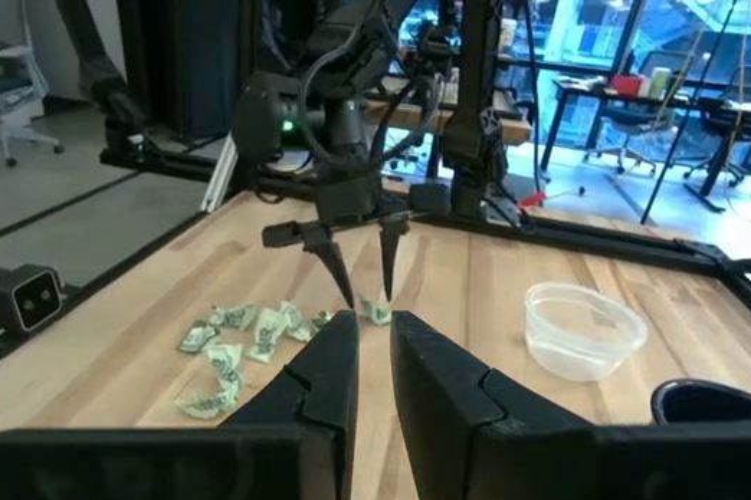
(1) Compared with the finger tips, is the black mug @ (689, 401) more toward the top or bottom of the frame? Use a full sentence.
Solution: The black mug @ (689, 401) is nearer the bottom of the frame than the finger tips.
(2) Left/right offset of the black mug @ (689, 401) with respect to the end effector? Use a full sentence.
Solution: Lining my fingers up with the black mug @ (689, 401) takes a sideways move of 21.1 cm right.
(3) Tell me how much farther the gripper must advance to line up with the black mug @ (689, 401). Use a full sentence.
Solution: The approach depth from the fingertips to the black mug @ (689, 401) is about 14.8 cm.
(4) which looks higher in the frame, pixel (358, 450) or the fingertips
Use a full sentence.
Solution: The fingertips are higher in the frame.
